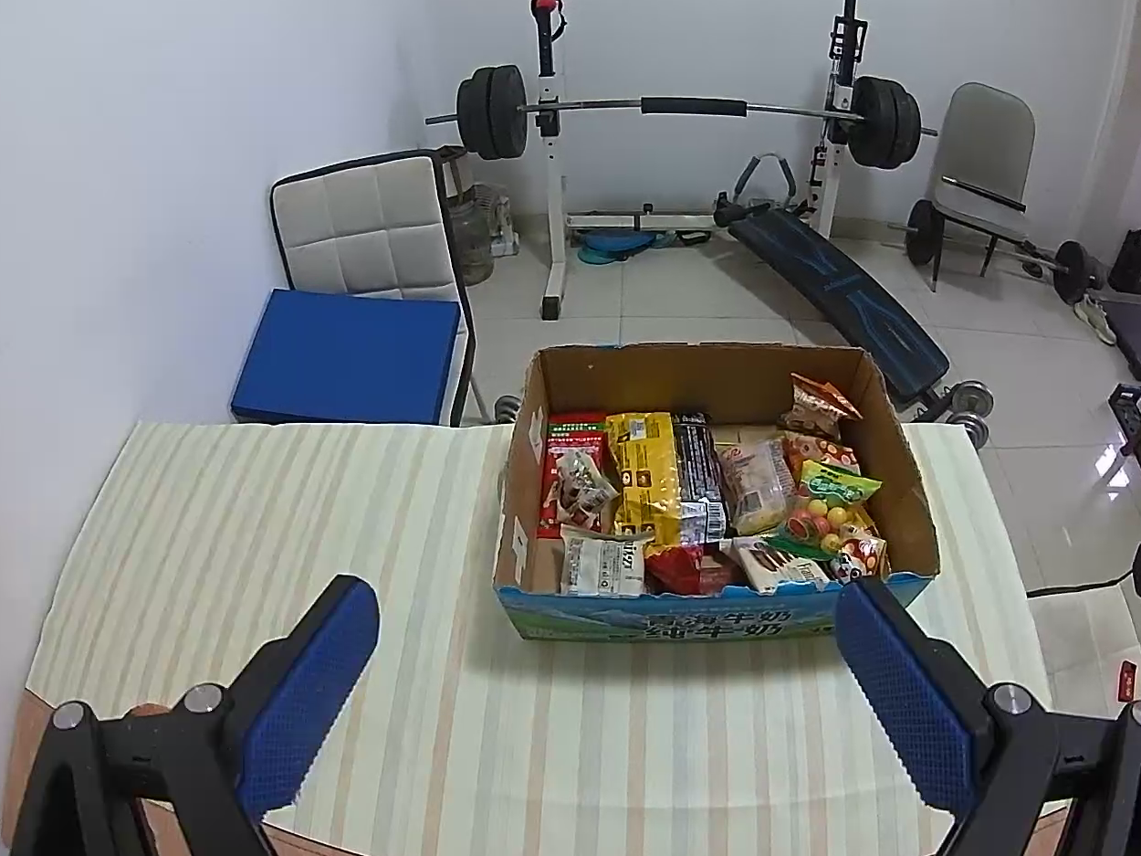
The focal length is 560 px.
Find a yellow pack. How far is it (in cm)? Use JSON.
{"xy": [643, 439], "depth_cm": 53.0}
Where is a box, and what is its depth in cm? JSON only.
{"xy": [738, 385], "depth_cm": 54.7}
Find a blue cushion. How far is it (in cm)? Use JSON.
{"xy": [328, 357], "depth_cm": 97.6}
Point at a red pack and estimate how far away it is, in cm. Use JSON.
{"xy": [571, 431], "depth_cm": 56.7}
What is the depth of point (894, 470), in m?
0.45
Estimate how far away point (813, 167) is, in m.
1.79
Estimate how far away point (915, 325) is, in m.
1.59
